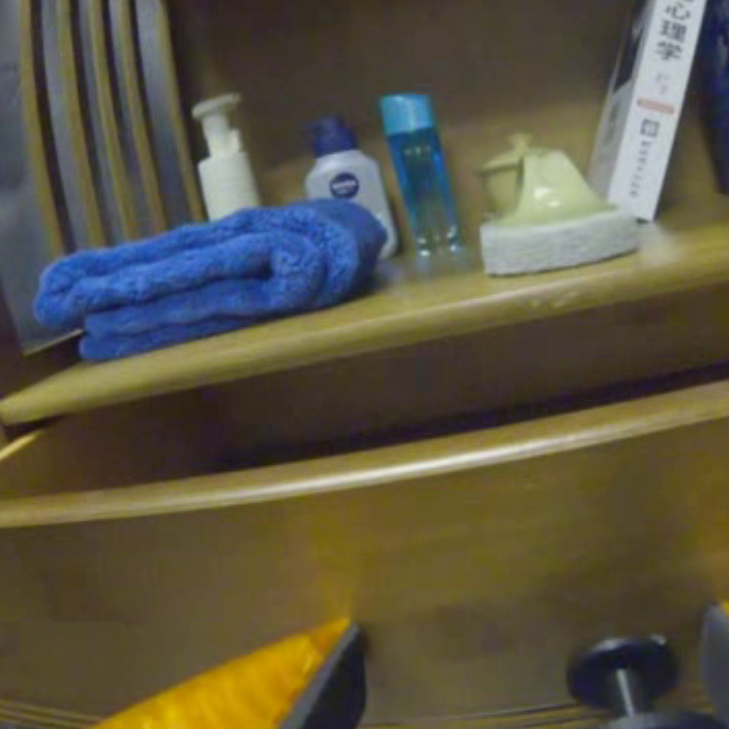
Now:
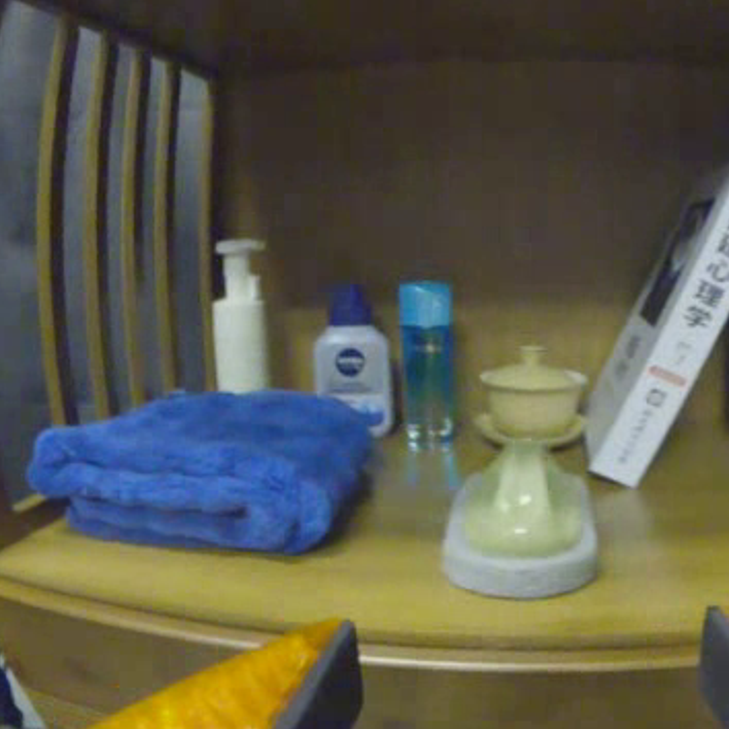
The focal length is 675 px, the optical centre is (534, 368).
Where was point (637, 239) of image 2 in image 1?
[595, 36]
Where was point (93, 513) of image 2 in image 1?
[108, 327]
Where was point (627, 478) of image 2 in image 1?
[641, 212]
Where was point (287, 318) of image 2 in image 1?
[272, 175]
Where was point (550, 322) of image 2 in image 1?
[530, 122]
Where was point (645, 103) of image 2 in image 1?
out of view
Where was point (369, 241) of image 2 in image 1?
[338, 95]
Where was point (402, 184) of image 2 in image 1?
[359, 35]
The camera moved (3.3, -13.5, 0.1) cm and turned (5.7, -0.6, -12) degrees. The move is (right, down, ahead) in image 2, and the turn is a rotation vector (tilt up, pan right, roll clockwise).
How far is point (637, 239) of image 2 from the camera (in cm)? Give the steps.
In image 1: (595, 36)
Lens distortion: too large to triangulate
Depth by eye ~ 57.6 cm
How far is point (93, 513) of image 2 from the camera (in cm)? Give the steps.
In image 1: (108, 327)
Lens distortion: too large to triangulate
Depth by eye ~ 31.4 cm
